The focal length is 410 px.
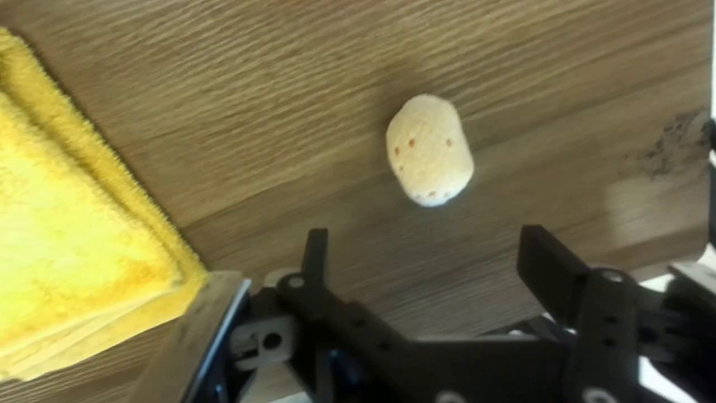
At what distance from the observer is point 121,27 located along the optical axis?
0.625 feet

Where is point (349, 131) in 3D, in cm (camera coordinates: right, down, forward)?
(-0.4, -3.8, 21.8)

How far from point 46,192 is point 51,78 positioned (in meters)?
0.056

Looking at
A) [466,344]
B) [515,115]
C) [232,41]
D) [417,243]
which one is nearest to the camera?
[466,344]

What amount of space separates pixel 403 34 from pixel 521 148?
0.093 meters

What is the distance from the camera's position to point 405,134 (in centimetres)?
19.8

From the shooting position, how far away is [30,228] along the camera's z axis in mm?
212

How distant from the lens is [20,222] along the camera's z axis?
0.210m

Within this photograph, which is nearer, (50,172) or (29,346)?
(50,172)

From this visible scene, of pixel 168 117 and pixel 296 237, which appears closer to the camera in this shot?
pixel 168 117

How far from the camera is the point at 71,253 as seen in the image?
22.1cm

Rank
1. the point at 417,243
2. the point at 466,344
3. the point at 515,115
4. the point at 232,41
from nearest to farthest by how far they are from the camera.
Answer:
the point at 466,344, the point at 232,41, the point at 515,115, the point at 417,243

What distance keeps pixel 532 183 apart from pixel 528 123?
0.037m

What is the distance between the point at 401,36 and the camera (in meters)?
0.200

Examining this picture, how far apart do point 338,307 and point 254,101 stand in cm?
14.0

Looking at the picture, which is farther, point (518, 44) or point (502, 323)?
point (502, 323)

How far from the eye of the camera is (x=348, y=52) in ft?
0.662

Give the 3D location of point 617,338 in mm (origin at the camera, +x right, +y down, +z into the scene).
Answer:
(55, 29, 87)

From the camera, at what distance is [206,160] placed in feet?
0.723

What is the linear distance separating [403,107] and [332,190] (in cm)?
6.1

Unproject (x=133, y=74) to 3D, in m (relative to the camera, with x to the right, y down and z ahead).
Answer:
(-0.108, -0.062, 0.199)

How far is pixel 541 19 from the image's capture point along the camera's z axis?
20.0cm

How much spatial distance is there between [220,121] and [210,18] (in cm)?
4.8
